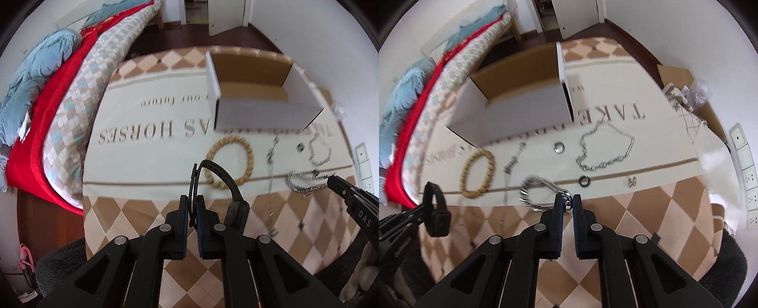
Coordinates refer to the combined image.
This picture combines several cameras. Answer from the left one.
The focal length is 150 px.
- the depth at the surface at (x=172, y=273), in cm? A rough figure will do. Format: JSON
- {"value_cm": 16}
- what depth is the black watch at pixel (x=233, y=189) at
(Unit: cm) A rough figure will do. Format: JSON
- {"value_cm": 12}
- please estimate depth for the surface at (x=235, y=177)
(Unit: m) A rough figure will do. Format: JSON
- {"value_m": 0.20}
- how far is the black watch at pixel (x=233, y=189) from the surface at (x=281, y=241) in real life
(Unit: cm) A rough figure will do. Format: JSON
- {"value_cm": 14}
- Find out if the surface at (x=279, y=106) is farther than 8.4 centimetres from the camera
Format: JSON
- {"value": true}
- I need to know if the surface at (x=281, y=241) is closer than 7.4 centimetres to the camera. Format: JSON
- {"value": false}
